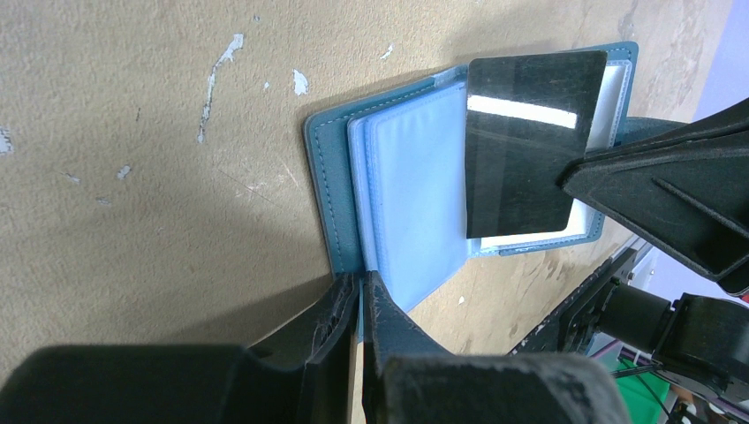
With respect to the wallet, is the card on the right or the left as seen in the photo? right
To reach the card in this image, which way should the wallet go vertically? up
